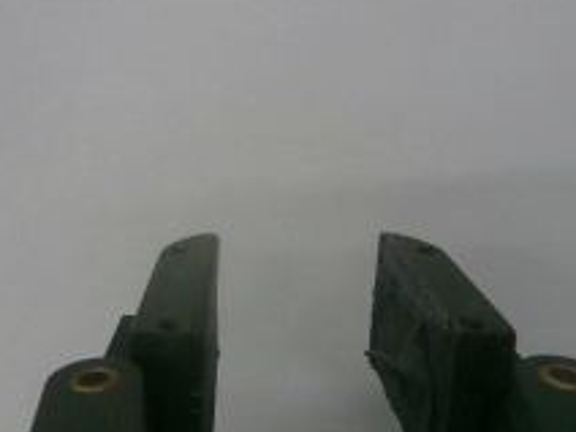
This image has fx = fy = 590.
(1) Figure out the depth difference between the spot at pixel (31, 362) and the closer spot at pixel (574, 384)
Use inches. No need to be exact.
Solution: 3 inches
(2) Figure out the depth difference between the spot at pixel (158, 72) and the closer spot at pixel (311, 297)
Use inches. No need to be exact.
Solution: 3 inches
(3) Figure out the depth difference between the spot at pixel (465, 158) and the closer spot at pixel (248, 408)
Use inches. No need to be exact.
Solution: 1 inch
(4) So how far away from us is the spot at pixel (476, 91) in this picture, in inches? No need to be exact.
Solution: 7 inches
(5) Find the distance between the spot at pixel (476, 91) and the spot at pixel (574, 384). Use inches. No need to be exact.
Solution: 5 inches
